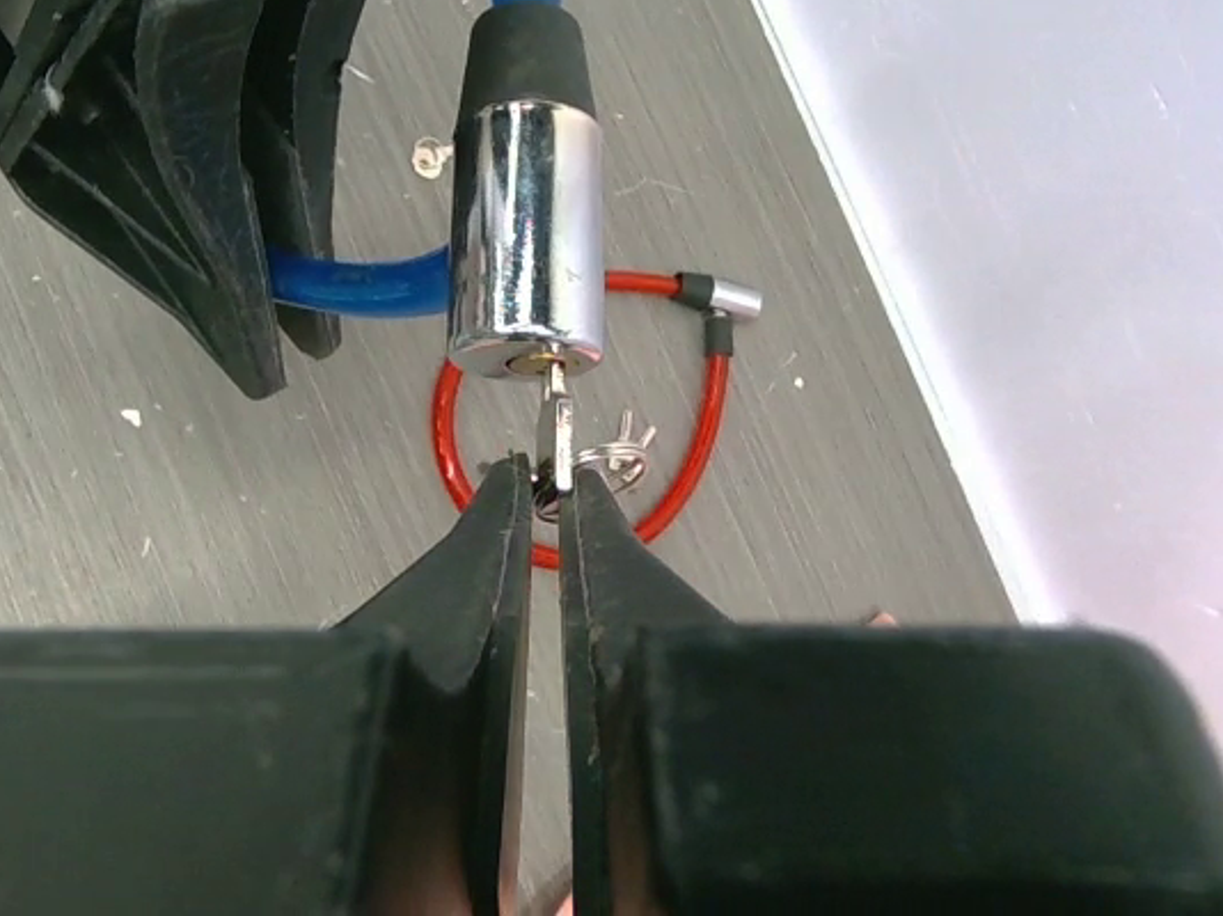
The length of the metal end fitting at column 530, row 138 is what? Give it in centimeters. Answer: Somewhere around 6.5 cm.
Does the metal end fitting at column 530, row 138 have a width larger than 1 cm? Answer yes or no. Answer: yes
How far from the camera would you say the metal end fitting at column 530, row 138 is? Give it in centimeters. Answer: Somewhere near 14.5 cm.
